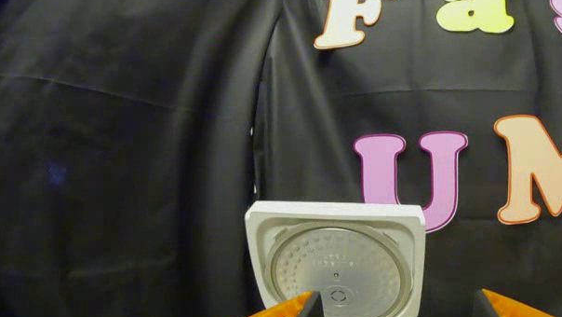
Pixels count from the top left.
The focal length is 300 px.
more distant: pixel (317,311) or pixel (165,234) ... Pixel (165,234).
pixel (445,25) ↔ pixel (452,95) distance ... 25.0cm.
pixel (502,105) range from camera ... 53.0cm.
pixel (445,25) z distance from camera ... 64.8cm.
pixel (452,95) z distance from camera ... 61.0cm.
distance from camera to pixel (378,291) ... 34.9cm.
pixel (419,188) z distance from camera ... 63.7cm.
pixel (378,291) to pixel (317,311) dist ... 26.3cm.
